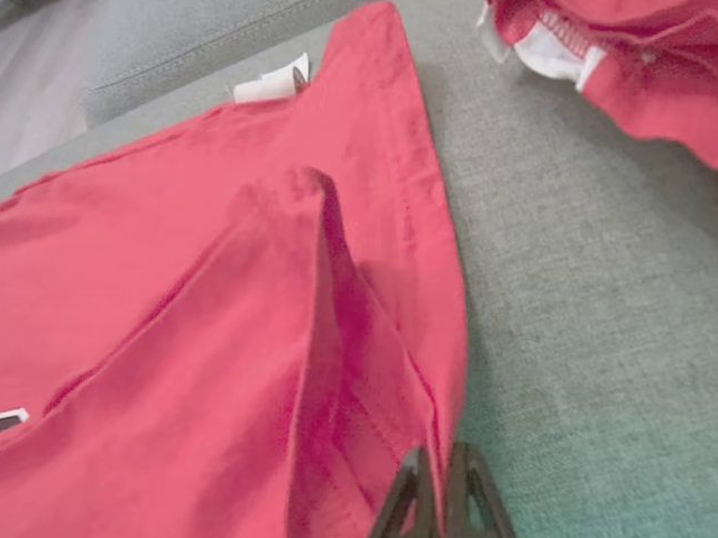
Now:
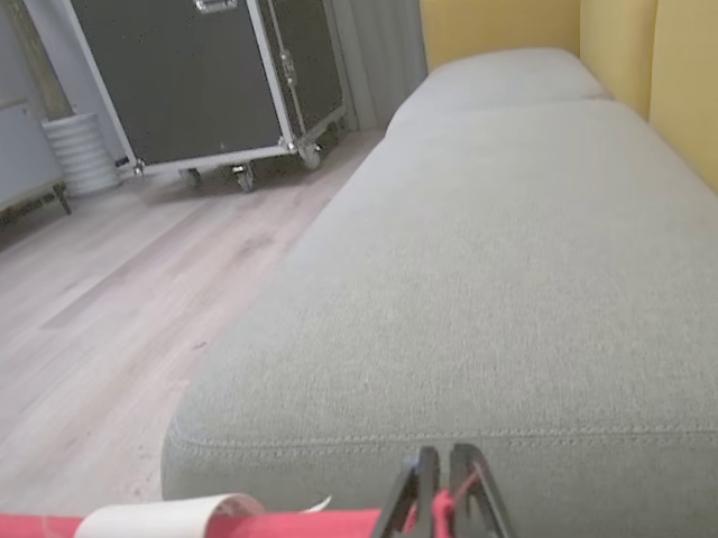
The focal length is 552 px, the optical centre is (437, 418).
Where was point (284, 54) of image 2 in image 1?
out of view
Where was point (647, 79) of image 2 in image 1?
out of view
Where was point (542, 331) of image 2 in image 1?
out of view
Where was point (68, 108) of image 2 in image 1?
out of view
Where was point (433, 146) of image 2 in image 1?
out of view
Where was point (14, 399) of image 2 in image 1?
out of view
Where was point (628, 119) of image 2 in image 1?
out of view
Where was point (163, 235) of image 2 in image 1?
[11, 61]
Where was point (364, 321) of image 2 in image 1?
out of view
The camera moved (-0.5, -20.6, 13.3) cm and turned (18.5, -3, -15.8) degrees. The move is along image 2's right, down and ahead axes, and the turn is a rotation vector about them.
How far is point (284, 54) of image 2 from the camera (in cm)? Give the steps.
Match in image 1: out of view, so can't triangulate
Estimated depth ≈ 212.0 cm
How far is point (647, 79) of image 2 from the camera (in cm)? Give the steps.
Match in image 1: out of view, so can't triangulate
Estimated depth ≈ 116.8 cm
